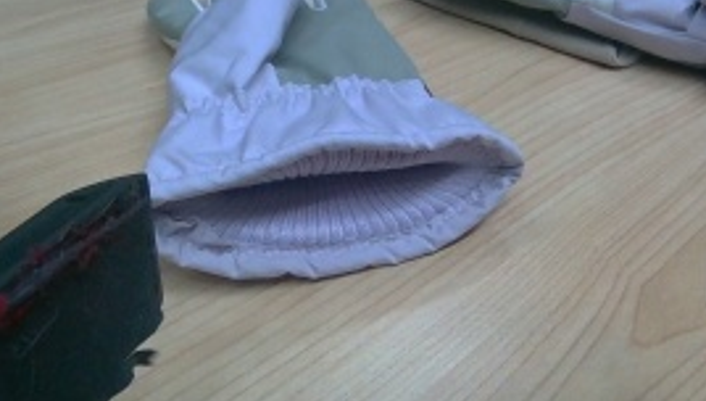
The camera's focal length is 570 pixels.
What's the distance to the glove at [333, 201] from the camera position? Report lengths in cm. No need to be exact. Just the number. 18
